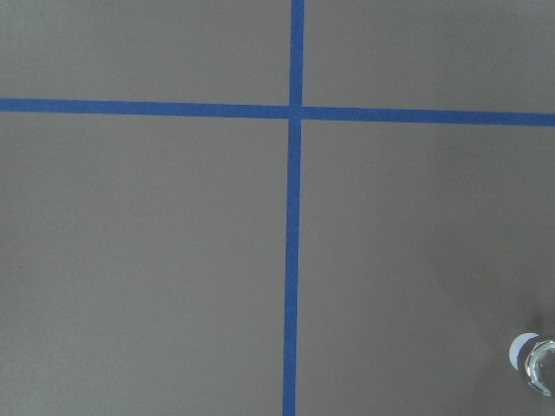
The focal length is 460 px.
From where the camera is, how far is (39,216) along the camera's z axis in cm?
35.9

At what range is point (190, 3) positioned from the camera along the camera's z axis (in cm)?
35.7

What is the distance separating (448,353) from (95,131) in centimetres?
32.7

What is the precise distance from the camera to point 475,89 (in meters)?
0.358

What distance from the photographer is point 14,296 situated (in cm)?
36.0

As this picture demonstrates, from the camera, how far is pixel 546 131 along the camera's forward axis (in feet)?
1.177

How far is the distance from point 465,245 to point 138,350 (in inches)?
10.65

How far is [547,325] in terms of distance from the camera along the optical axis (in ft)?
1.181

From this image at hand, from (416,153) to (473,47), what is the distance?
0.094 metres

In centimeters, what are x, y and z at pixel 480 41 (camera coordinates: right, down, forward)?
(15.9, -13.1, 35.8)

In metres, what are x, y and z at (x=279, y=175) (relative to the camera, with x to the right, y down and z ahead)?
(0.002, -0.025, 0.359)

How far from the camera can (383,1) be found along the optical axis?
14.07 inches

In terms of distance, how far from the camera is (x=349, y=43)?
358 millimetres

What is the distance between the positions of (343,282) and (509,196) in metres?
0.148

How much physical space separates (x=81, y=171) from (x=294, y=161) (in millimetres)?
165

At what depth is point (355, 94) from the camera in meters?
0.358

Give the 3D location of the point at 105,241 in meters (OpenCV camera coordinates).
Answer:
(-0.134, 0.026, 0.359)

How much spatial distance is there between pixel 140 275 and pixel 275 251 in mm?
106
